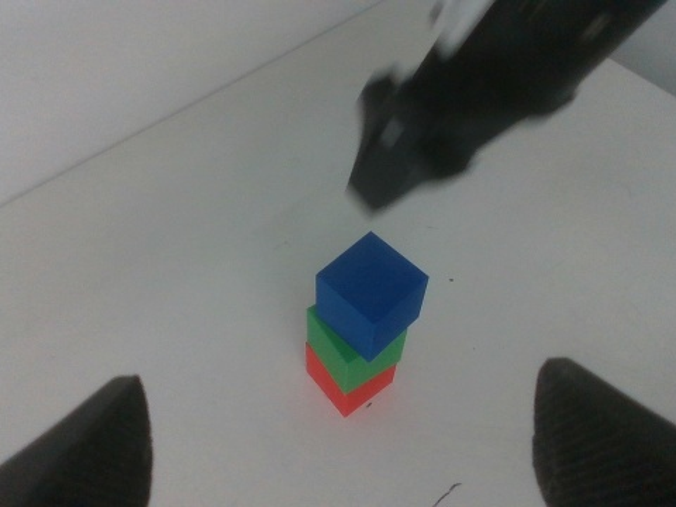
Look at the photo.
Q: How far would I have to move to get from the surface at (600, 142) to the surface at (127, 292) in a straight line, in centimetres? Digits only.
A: 50.4
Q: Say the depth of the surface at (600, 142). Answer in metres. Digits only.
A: 0.686
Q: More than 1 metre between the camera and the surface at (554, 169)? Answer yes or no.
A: No
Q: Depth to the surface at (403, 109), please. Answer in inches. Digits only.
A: 9.4
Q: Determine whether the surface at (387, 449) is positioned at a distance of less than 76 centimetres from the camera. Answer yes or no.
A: Yes
